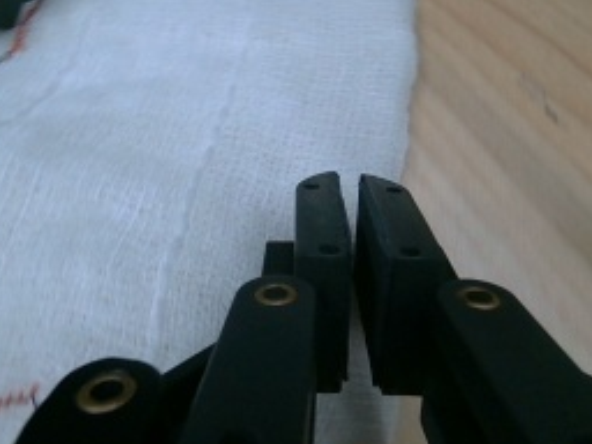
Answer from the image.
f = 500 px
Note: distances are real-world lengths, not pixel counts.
[request] Please estimate how far point 361,274 lies from point 216,253. Tell me briefly.
[reply] Somewhere around 3.0 centimeters.
[request] From the camera's viewpoint, is point 285,89 closer in than point 216,253? Reply YES or NO.
[reply] NO.
[request] What depth would a depth sensor at the camera report for point 542,28? Answer in a sentence.
[reply] Point 542,28 sits about 15.2 centimeters away.
